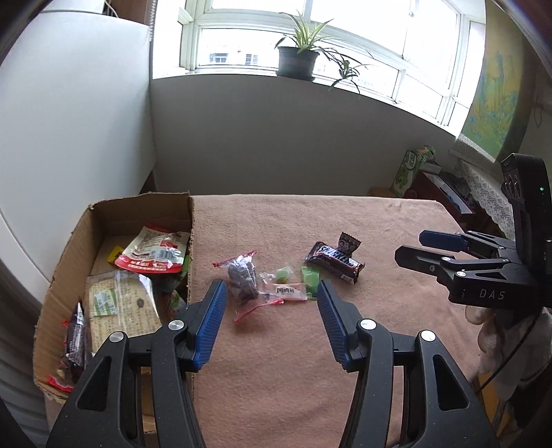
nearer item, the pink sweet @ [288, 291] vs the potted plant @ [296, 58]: the pink sweet
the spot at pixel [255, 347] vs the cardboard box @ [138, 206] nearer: the spot at pixel [255, 347]
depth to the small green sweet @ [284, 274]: 25.0 centimeters
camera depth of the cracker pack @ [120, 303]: 15.5 centimeters
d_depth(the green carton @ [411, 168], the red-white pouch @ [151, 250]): 62.0 centimeters
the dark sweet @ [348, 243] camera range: 26.2 centimeters
